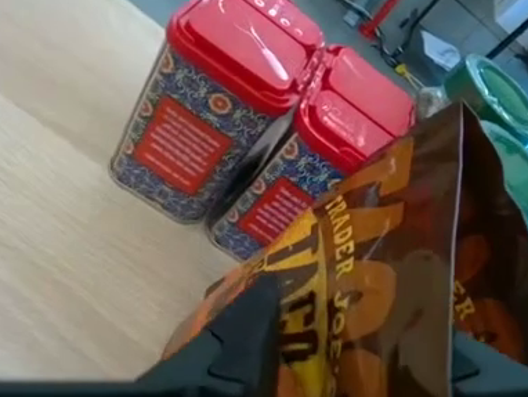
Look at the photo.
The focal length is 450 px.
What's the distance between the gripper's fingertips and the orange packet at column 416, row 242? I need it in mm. 38 millimetres in a straight line.
